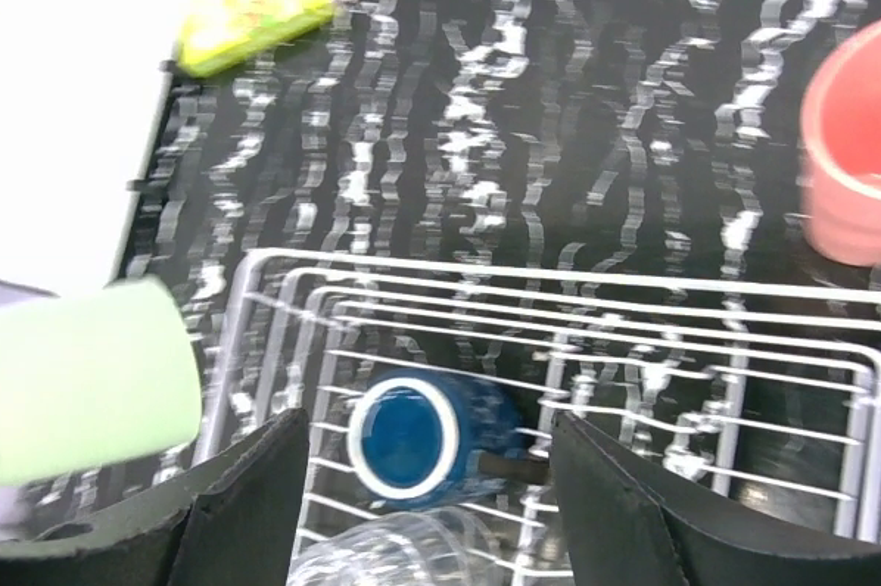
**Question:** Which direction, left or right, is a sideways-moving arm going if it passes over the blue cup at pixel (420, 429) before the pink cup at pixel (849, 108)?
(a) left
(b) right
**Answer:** b

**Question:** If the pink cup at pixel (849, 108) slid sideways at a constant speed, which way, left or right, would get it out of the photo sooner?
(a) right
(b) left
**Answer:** a

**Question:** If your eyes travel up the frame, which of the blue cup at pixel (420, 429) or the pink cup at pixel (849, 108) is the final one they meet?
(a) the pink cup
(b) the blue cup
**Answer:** a

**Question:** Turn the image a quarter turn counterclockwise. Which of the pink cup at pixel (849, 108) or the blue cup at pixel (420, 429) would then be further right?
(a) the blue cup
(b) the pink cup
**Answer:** a

